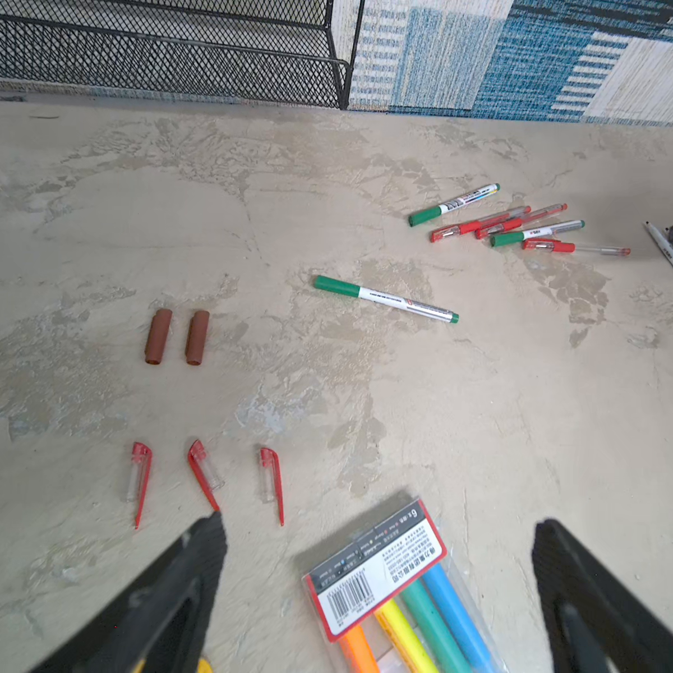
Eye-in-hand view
**Question:** Which is closest to the gripper fingers — the highlighter pack or the green-capped marker seen at (431,213)?
**Answer:** the highlighter pack

